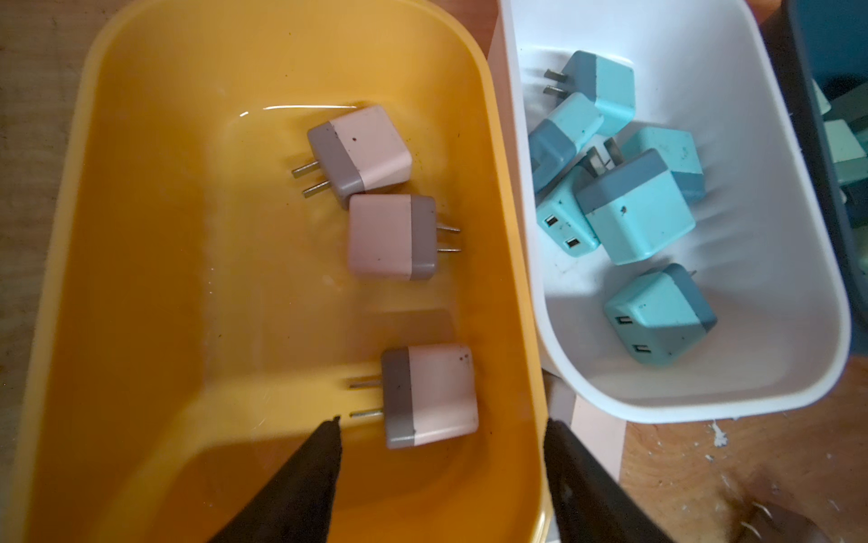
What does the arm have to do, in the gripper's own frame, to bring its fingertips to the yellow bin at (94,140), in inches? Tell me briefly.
Move 5.0 in left, 3.0 in up and 2.2 in forward.

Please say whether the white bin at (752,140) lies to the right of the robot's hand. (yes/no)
yes

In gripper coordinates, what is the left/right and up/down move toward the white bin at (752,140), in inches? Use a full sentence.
It's 7.3 in right and 2.7 in up in the gripper's frame.

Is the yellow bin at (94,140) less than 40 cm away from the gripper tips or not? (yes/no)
yes

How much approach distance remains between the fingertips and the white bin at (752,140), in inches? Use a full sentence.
Along where the gripper points, the separation between its tips and the white bin at (752,140) is 5.0 in.

